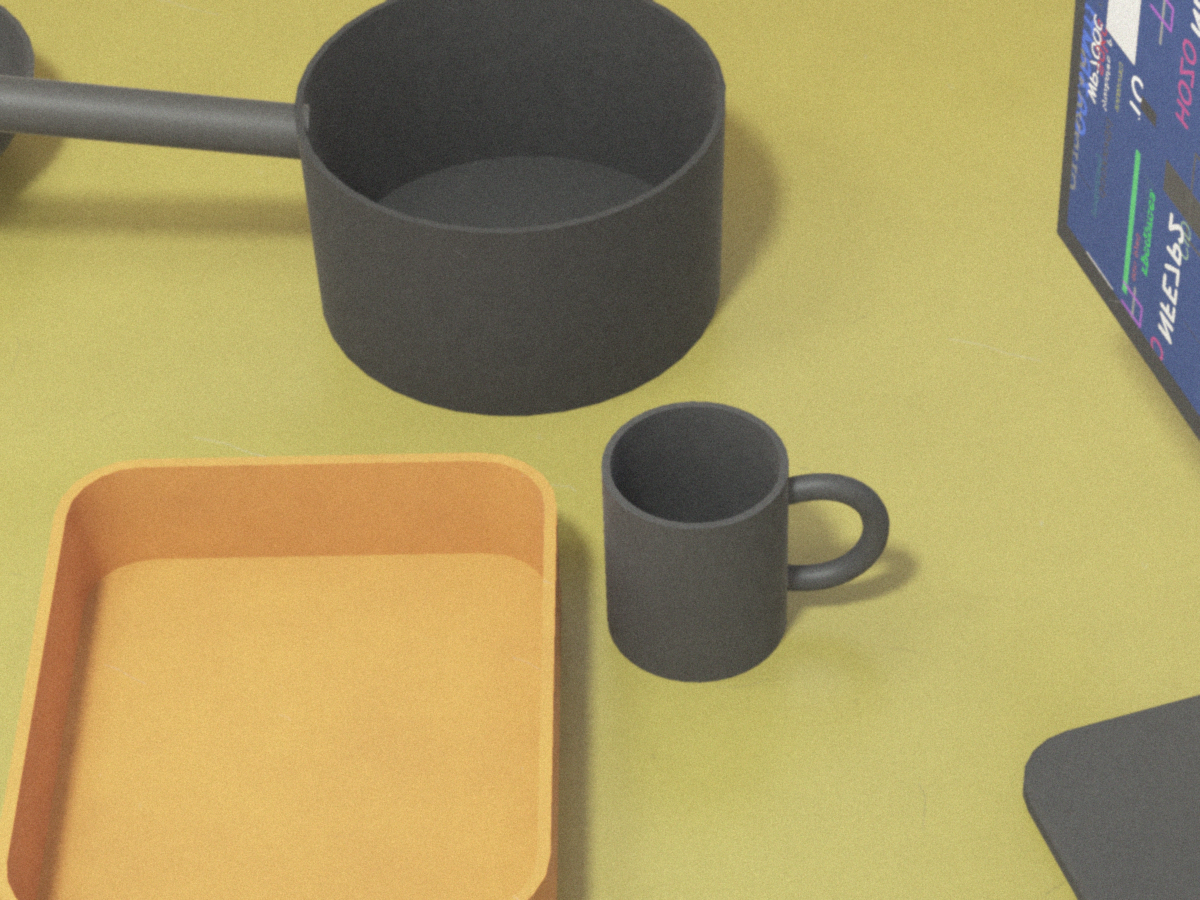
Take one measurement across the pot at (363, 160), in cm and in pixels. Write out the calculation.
Real size: about 14.7 cm
Edge pixels: (363, 13), (363, 370)
Apparent size = 370 - 13 = 357 px
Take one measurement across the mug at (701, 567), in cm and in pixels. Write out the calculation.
Real size: about 9.9 cm
Edge pixels: (640, 667), (781, 439)
Apparent size = sqrt((781 - 640)^2 + (667 - 439)^2) = 268 px
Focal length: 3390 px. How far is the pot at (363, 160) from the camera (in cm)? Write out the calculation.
Depth = focal length * real size / apparent size = 3390 * 14.7 / 357 = 139.6 cm
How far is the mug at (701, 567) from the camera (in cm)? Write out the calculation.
Depth = focal length * real size / apparent size = 3390 * 9.9 / 268 = 125.2 cm
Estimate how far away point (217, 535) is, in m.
1.271
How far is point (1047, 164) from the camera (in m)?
1.445
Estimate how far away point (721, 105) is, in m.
1.325
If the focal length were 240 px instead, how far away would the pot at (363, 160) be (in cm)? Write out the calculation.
Depth = focal length * real size / apparent size = 240 * 14.7 / 357 = 9.9 cm
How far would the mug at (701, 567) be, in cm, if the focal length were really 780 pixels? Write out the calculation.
Depth = focal length * real size / apparent size = 780 * 9.9 / 268 = 28.8 cm
